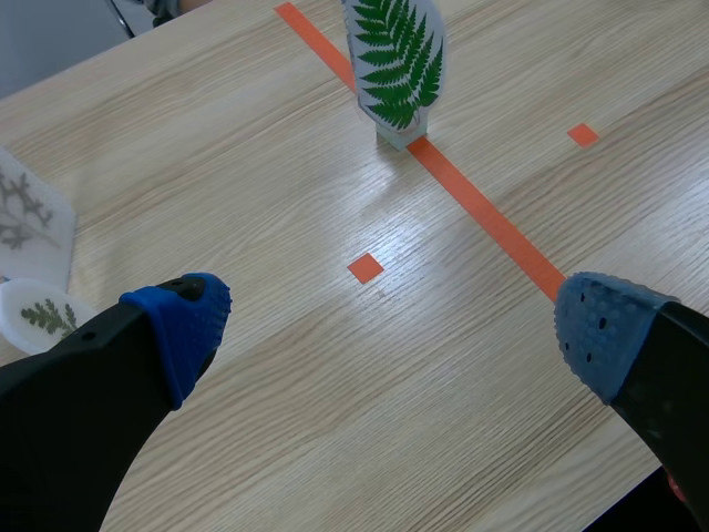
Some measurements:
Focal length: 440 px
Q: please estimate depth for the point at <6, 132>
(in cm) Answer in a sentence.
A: I'd estimate 44.2 cm.
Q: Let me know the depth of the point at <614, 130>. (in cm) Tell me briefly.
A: 35.7 cm from the camera.
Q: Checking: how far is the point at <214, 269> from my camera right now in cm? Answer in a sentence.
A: It's roughly 34.5 cm from the lens.
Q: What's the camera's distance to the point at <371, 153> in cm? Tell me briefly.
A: Close to 37.6 cm.
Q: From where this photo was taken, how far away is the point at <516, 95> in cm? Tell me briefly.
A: Close to 38.4 cm.
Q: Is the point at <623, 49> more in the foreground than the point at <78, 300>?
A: nope
